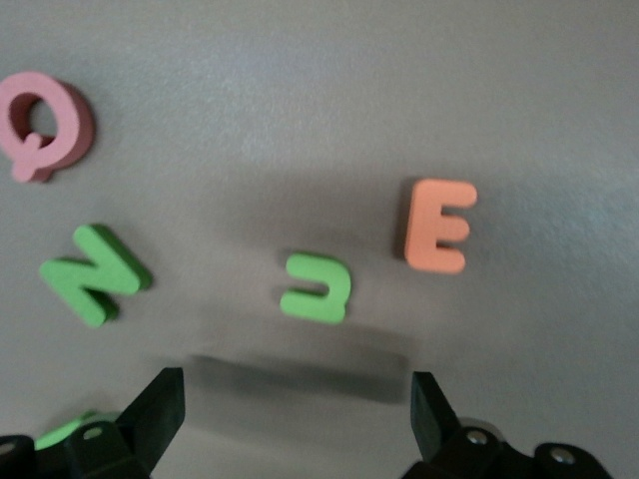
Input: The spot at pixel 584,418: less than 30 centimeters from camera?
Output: Yes
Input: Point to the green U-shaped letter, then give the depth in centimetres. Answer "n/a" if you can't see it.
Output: 336,290, 13.9 centimeters
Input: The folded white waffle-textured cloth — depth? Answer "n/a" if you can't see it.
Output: n/a
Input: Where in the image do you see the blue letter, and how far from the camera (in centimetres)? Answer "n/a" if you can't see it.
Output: n/a
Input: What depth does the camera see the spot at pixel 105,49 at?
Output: 13.6 centimeters
